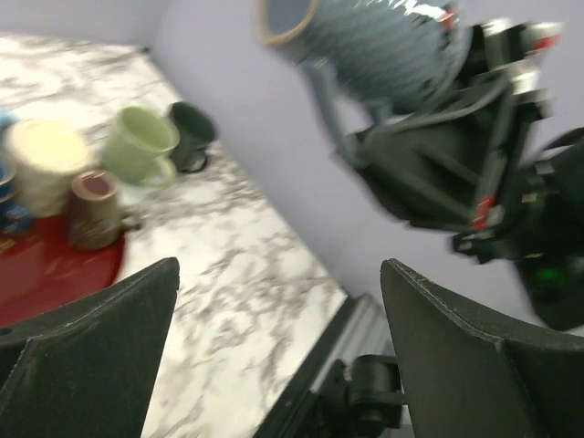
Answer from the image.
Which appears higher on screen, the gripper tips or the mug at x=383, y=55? The mug at x=383, y=55
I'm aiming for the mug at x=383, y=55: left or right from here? Right
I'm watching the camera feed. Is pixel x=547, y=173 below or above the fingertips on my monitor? Above
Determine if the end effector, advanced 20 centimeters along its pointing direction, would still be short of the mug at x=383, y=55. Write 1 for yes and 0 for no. 0
